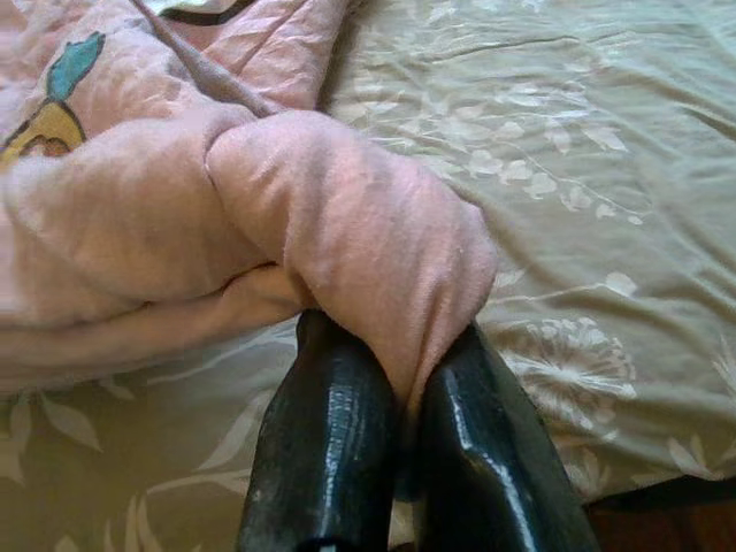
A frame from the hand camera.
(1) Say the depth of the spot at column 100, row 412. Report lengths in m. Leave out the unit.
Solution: 0.281
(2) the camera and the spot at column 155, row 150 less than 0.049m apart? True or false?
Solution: False
